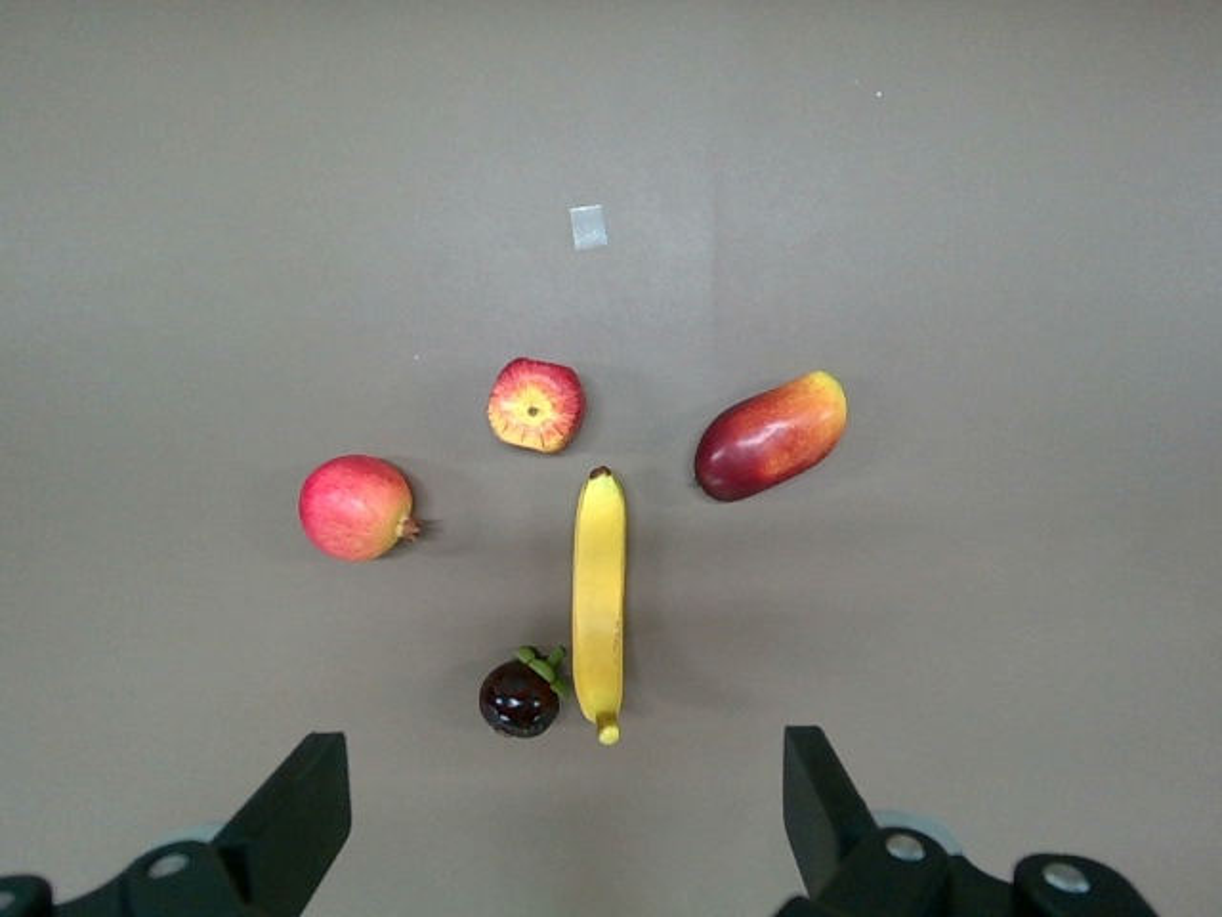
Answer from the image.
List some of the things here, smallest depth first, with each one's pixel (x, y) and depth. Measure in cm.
1. red apple: [535, 405]; 50.6 cm
2. red mango: [770, 438]; 50.7 cm
3. red apple: [358, 507]; 51.7 cm
4. yellow banana: [600, 537]; 54.0 cm

